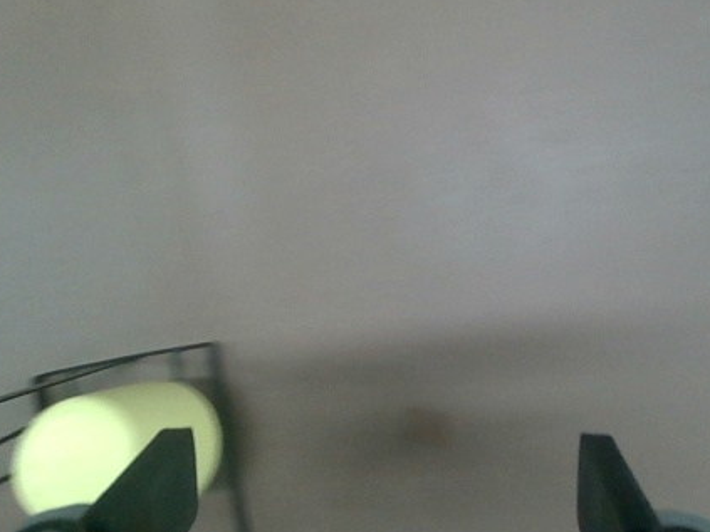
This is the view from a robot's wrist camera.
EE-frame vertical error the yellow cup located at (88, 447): Down by 0.068 m
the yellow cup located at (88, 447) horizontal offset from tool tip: Left by 0.152 m
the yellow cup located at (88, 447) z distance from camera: 0.304 m
